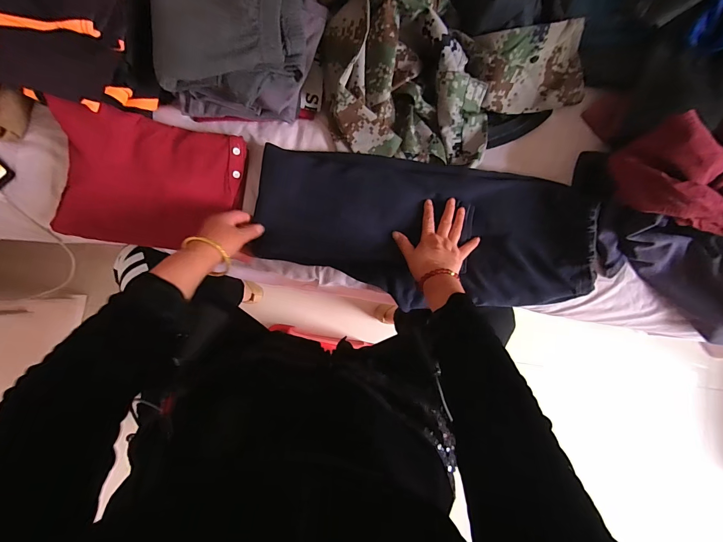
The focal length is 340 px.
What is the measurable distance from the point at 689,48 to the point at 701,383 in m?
1.33

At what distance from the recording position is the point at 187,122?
55.7 centimetres

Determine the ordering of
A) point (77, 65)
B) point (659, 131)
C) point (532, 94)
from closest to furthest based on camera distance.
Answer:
point (77, 65)
point (659, 131)
point (532, 94)

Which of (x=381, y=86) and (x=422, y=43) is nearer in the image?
(x=381, y=86)

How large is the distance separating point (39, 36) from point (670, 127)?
857 millimetres

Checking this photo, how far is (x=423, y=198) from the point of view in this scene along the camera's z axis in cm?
57.1

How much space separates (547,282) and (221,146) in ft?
1.86

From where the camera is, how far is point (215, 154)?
0.53 meters

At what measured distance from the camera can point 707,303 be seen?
59.0cm

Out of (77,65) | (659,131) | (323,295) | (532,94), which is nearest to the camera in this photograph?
(77,65)

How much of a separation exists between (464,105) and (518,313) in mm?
1882

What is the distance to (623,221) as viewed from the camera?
0.57 m

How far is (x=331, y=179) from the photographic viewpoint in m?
0.54

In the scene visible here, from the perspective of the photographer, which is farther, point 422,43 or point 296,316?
point 296,316

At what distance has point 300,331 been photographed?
1.00 meters

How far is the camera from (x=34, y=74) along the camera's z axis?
441mm

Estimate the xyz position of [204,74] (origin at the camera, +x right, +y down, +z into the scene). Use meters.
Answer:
(-0.217, -0.271, 0.467)

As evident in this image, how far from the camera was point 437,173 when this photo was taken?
554 mm

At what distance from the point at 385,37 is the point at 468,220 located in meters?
0.31

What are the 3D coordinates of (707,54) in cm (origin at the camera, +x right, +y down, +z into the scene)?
(52.5, -32.9, 51.3)

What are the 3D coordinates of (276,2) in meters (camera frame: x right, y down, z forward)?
(-0.112, -0.353, 0.443)

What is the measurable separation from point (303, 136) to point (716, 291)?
755mm

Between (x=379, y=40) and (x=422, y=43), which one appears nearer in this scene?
(x=379, y=40)
